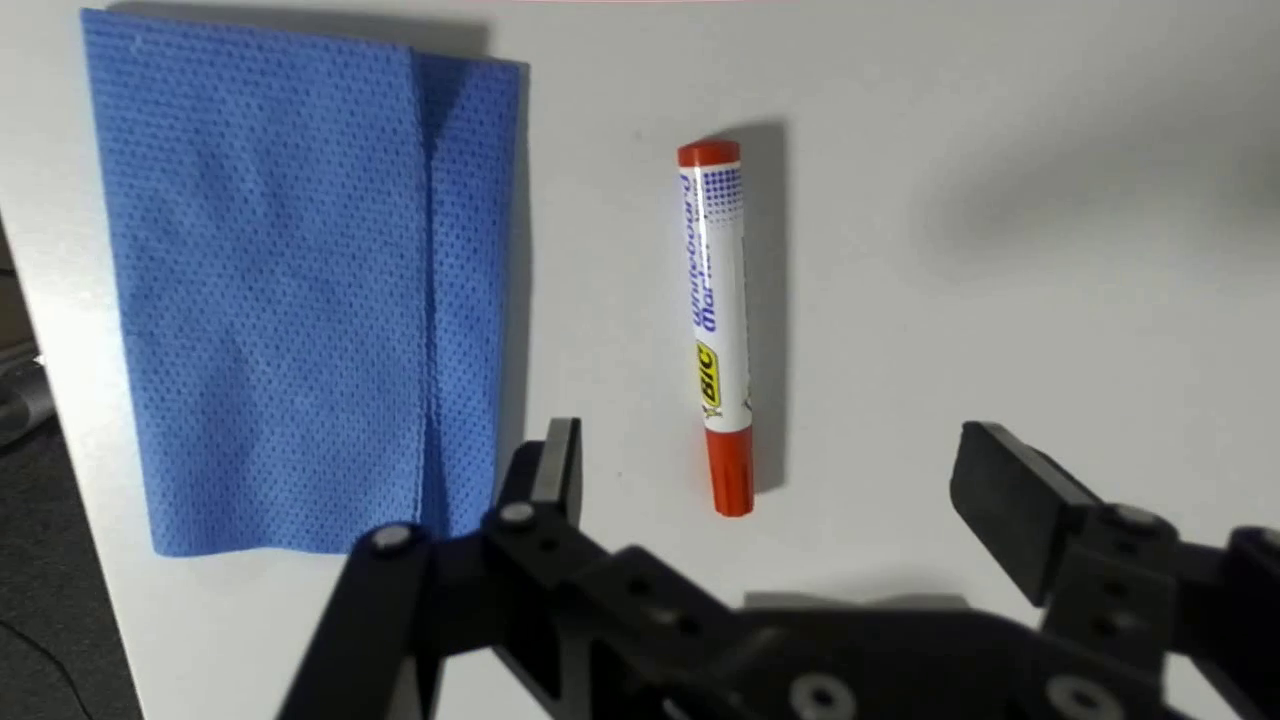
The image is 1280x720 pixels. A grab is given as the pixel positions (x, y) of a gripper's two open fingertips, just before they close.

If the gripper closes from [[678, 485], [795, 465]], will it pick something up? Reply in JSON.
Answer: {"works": false, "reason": "off_balance"}

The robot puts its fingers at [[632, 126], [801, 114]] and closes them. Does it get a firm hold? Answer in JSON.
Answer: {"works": false, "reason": "slips"}

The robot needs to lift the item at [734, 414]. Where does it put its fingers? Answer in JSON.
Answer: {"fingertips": [[663, 345], [776, 332]]}

